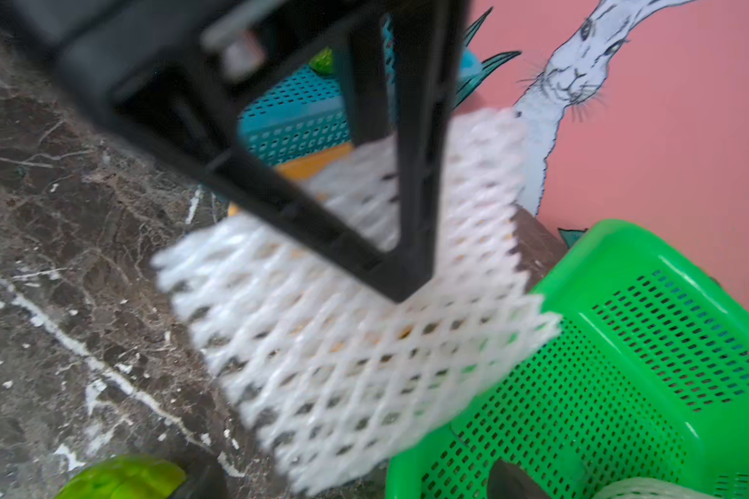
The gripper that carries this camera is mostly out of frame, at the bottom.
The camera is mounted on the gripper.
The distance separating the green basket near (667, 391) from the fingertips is 414 millimeters.
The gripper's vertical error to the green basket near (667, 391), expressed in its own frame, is 146 millimeters down.
